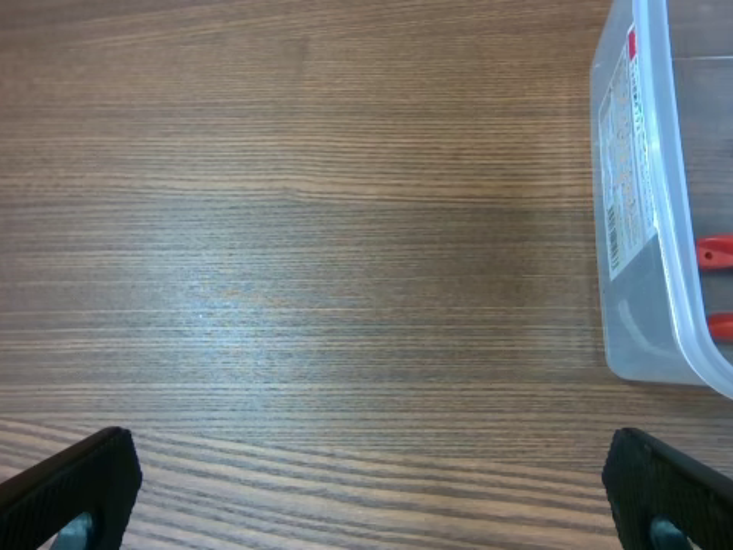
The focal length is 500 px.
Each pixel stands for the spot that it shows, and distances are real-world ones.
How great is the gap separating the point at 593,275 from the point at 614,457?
0.149 meters

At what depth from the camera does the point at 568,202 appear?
23.6cm

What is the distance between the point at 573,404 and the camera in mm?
211

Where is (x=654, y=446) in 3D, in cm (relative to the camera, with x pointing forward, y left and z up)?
(8.0, -4.7, -2.8)

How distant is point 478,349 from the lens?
8.80 inches

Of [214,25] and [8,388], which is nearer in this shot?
[8,388]

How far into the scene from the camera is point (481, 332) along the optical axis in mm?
225

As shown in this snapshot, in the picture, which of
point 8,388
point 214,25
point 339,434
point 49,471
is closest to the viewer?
point 49,471

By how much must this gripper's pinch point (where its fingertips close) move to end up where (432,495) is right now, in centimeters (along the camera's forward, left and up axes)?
(11.5, -2.7, -6.0)

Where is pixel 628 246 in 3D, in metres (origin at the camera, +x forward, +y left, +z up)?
(0.173, -0.093, 0.010)

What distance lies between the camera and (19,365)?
25.4cm

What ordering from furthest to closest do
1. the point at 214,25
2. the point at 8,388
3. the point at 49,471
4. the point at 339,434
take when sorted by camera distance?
the point at 214,25
the point at 8,388
the point at 339,434
the point at 49,471

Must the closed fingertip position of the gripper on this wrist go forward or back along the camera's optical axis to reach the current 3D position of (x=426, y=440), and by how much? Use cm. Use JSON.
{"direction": "forward", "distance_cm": 12.1}

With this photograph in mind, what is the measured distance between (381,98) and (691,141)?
156 mm

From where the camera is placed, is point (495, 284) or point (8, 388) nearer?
point (495, 284)

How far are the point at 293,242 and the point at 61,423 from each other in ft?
0.470

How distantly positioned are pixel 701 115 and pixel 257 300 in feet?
0.776

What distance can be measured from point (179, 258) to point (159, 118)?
3.43 inches

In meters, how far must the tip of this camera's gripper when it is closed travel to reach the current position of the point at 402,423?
0.130

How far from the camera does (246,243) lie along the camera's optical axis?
25.4cm

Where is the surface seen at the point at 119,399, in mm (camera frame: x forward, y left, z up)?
(242, 119, -60)

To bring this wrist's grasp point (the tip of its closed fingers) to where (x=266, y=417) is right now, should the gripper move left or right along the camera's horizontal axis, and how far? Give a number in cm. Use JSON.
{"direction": "left", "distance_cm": 4.7}

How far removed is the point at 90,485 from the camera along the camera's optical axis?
0.082 meters

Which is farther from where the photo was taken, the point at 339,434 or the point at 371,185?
the point at 371,185

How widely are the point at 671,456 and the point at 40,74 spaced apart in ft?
1.209

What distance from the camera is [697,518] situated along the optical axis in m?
0.068

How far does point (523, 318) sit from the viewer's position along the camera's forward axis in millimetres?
224
